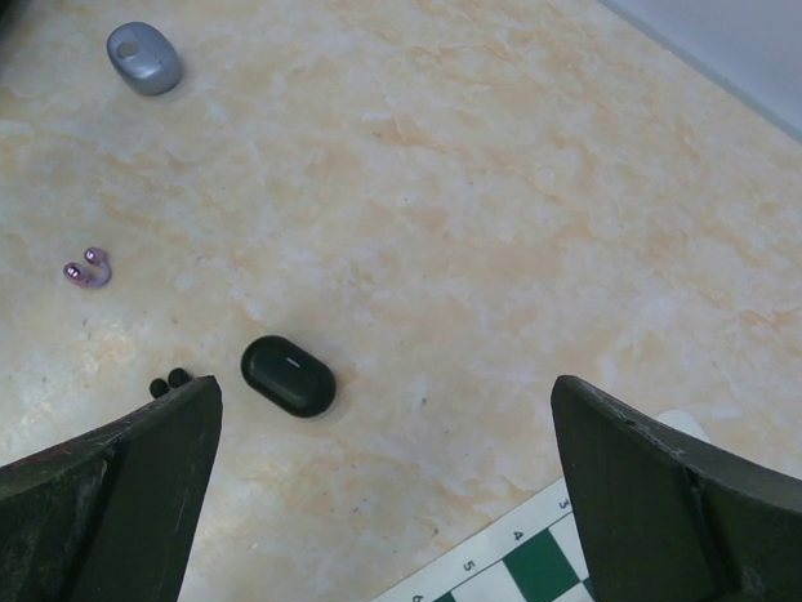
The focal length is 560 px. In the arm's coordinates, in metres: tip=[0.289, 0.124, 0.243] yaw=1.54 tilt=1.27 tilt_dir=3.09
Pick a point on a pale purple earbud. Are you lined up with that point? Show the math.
Pale purple earbud: at (80, 276)
Where the gripper would land if lowered vertically: (361, 484)
Gap right in the image ≈ -0.200 m
Gap up in the image ≈ 0.134 m
Image right, in the arm's axes = (cos(yaw), sin(yaw)) = (cos(1.54), sin(1.54)) = (0.031, 1.000)
Image up, in the arm's axes = (-sin(yaw), cos(yaw)) = (-1.000, 0.031)
Move = gap right × image right + gap up × image up = -0.200 × (0.031, 1.000) + 0.134 × (-1.000, 0.031) = (-0.140, -0.196) m
Goal = tip + move = (0.289, 0.124) + (-0.140, -0.196) = (0.149, -0.072) m
Distance to move = √((-0.140)² + (-0.196)²) = 0.241 m
Lined up (within 0.02 m)? 0.241 ≥ 0.02, so no
